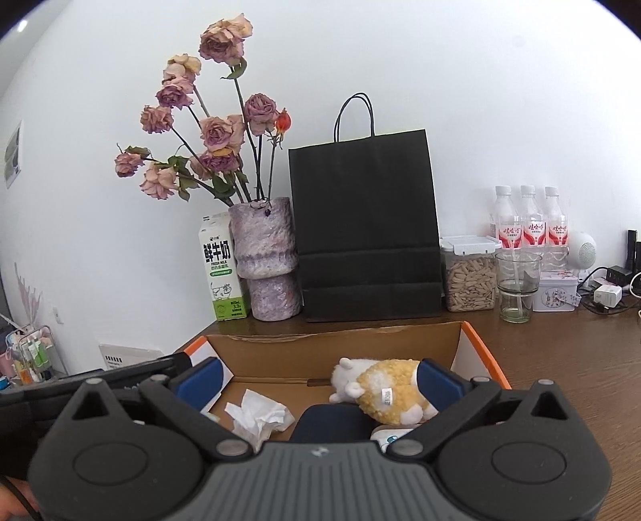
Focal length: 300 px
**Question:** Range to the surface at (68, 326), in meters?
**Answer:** 1.048 meters or so.

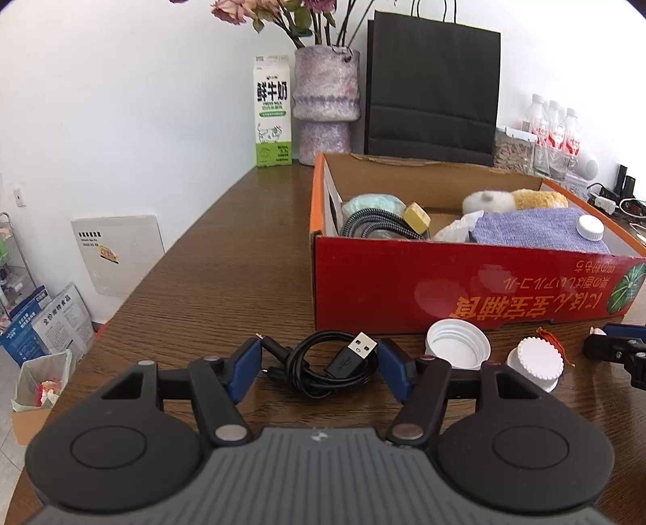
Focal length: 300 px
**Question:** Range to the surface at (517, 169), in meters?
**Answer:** 0.518 meters or so.

